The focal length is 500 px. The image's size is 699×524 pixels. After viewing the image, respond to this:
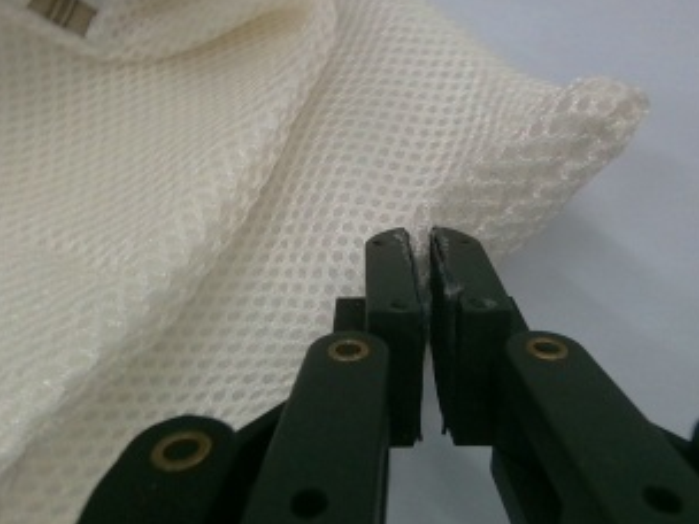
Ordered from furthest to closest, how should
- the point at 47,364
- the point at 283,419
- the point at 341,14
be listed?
the point at 341,14 → the point at 47,364 → the point at 283,419

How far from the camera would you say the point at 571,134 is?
96 mm

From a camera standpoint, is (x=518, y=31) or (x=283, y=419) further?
(x=518, y=31)

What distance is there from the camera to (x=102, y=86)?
172 mm

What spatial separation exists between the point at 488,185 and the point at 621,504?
69 millimetres

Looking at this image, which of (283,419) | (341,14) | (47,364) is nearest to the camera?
(283,419)

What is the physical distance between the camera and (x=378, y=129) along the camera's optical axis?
0.430 feet

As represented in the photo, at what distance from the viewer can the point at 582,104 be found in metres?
0.10

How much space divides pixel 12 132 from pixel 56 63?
0.03m

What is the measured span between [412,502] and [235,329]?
0.05m

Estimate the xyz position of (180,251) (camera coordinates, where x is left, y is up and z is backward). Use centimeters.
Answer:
(3.8, 0.2, -11.6)

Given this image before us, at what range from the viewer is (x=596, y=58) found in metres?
0.15

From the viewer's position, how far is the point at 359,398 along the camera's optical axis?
62mm

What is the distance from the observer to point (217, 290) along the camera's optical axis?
120 millimetres

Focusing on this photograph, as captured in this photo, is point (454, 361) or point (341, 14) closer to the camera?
point (454, 361)

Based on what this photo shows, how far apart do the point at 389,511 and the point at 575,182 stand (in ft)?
0.26

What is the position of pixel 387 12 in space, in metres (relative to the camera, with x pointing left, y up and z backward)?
(-0.012, 0.075, -0.149)

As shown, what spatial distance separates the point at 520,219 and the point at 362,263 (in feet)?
0.12

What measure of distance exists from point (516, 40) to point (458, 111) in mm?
48

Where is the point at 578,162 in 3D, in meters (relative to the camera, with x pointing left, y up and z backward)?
(-0.047, 0.021, -0.099)

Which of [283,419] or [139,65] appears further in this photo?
[139,65]

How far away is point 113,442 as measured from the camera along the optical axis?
104mm

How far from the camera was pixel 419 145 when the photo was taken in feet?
0.41
